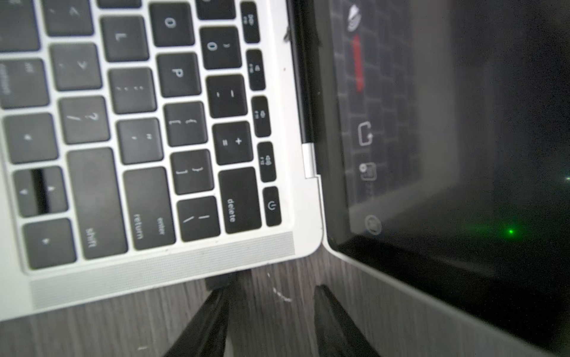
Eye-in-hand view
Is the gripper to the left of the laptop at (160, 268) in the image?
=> no
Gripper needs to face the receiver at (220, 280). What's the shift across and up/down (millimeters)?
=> left 25, up 10
